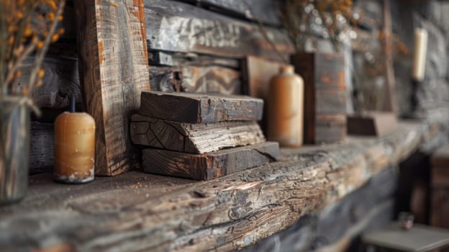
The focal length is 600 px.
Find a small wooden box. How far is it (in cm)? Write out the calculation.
Pixel: (323, 96)
Edges: (318, 52), (327, 142)
Span in the image = sqrt((327 - 318)^2 + (142 - 52)^2) = 90 px
Physical span ≈ 18.0 cm
Depth = focal length * physical span / span in the image = 600 * 18.0 / 90 = 120.0 cm
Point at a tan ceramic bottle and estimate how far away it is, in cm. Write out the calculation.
Pixel: (286, 108)
Edges: (286, 65), (286, 146)
Span in the image = 146 - 65 = 81 px
Physical span ≈ 15.4 cm
Depth = focal length * physical span / span in the image = 600 * 15.4 / 81 = 114.1 cm
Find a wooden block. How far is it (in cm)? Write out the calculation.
Pixel: (209, 160)
Edges: (144, 166), (278, 155)
Span in the image = sqrt((278 - 144)^2 + (166 - 155)^2) = 134 px
Physical span ≈ 20.1 cm
Depth = focal length * physical span / span in the image = 600 * 20.1 / 134 = 90.0 cm
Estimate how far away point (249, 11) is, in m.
1.222
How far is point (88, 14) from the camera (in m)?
0.888
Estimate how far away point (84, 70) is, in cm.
89.6
